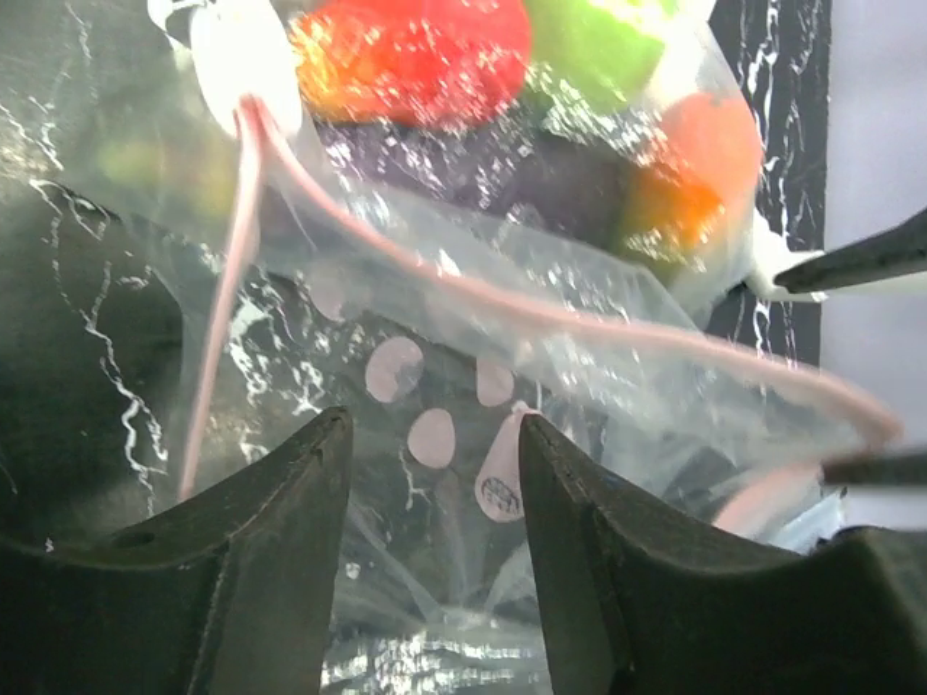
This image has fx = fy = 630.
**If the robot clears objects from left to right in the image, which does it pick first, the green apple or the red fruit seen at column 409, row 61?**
the red fruit

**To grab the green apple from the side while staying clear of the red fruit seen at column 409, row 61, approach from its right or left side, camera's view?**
right

